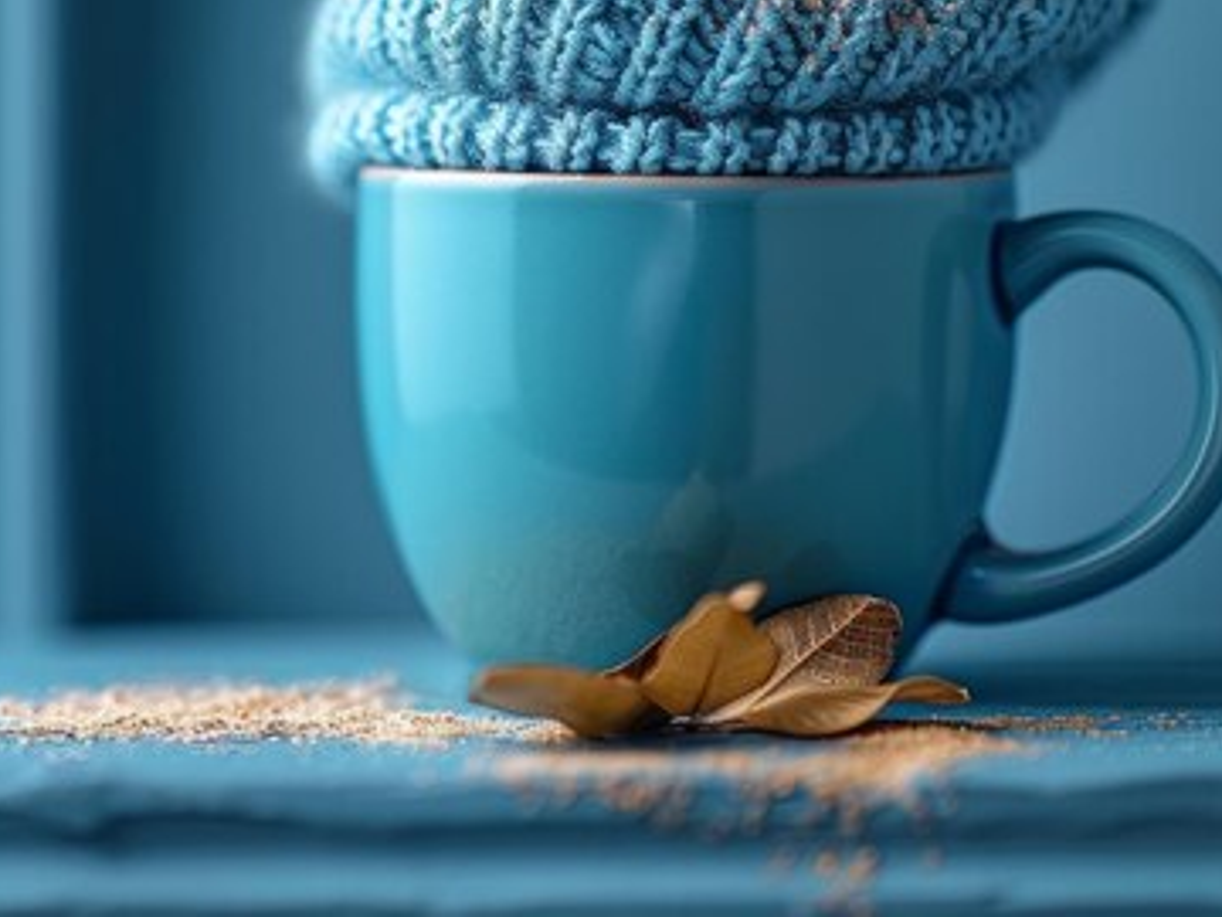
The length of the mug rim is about 3.5 inches.
